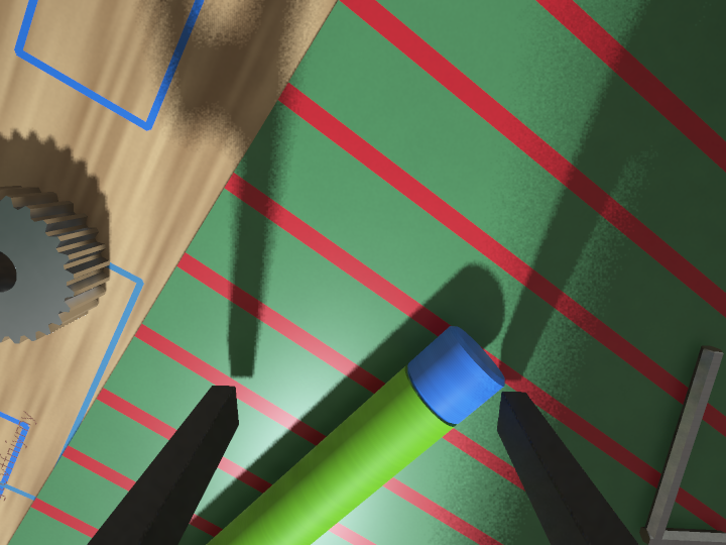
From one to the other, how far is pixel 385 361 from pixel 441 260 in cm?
2.8

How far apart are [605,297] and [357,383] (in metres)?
0.062

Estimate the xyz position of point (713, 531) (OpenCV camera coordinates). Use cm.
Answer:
(9.7, 7.1, 10.5)

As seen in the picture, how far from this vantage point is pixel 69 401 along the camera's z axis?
0.100 meters

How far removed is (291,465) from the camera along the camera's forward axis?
0.103 meters

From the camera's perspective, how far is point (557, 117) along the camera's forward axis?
78mm

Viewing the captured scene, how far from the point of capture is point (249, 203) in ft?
0.275

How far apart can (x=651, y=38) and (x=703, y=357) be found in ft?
0.234

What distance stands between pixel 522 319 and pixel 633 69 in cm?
5.6

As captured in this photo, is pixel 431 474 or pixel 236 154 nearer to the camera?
pixel 236 154

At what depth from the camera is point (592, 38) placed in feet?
0.244

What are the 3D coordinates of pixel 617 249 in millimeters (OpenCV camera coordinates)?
(57, -5, 85)

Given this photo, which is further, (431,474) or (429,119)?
(431,474)

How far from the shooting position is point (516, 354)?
3.65 inches

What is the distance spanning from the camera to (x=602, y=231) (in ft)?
0.277

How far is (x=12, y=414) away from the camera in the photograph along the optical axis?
101mm
